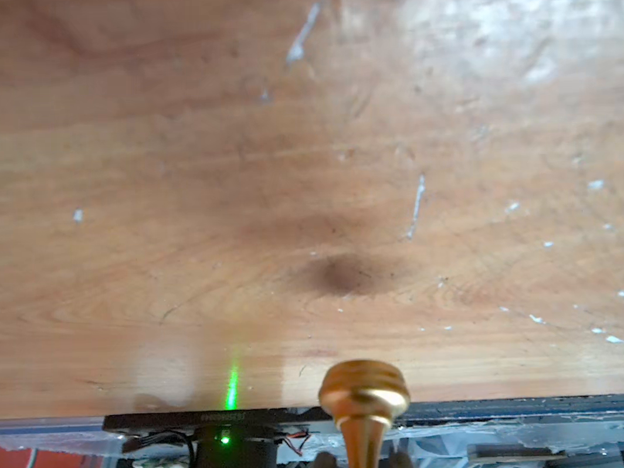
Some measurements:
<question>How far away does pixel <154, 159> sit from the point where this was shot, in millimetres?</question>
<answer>Around 78 mm.</answer>
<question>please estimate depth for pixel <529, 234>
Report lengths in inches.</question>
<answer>3.6 in.</answer>
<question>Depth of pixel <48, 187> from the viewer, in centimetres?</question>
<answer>About 8.6 cm.</answer>
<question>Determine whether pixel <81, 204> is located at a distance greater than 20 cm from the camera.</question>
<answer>No.</answer>
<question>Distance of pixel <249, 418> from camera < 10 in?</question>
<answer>No.</answer>
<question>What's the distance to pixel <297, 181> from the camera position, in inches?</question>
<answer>Around 3.2 in.</answer>
